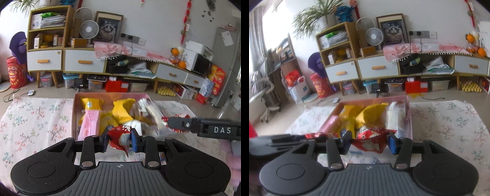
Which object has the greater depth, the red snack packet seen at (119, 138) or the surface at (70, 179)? The red snack packet seen at (119, 138)
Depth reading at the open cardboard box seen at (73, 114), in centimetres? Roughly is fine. Around 26 centimeters
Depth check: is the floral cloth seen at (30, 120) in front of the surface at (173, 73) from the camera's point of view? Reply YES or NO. YES
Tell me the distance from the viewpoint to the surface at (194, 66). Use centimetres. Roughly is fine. Around 114 centimeters
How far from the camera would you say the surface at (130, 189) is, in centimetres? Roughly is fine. Around 4 centimeters
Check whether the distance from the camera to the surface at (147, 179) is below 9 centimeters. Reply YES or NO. YES
